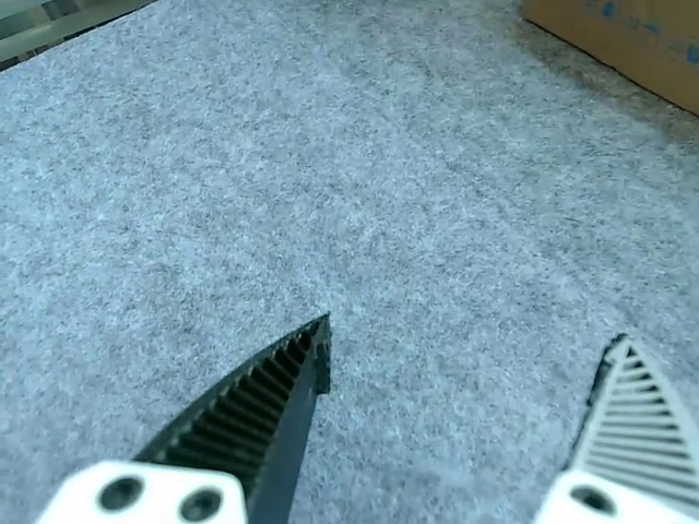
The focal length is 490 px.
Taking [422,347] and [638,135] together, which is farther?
[638,135]

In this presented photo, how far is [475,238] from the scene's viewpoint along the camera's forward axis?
9.24 inches

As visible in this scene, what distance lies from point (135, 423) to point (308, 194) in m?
0.135

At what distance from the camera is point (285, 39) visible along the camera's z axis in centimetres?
35.2

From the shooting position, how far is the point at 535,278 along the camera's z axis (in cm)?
21.9

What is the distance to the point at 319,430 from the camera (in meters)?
0.189

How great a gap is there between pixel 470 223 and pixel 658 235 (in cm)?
8.2

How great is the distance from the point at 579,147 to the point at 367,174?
4.41 inches

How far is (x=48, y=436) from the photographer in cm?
20.1

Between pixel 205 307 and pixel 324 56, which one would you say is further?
pixel 324 56

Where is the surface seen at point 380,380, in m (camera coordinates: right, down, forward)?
(0.011, 0.046, 0.199)

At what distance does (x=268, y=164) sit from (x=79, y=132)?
0.437 ft

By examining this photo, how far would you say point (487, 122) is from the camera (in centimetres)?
27.9

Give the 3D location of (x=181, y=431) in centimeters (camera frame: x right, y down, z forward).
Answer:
(-3.0, 3.0, 8.8)

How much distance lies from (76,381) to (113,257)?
67mm

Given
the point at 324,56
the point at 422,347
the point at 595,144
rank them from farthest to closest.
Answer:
the point at 324,56 > the point at 595,144 > the point at 422,347

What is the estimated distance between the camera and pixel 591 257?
0.725 ft

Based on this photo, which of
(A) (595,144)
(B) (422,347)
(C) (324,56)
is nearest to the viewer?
(B) (422,347)

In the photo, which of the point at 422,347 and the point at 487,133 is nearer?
the point at 422,347

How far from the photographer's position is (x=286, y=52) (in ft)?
1.127

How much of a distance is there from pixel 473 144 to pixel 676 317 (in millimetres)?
129

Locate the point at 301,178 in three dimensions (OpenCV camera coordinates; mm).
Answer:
(-28, -48, 271)

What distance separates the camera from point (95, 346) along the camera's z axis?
223 mm
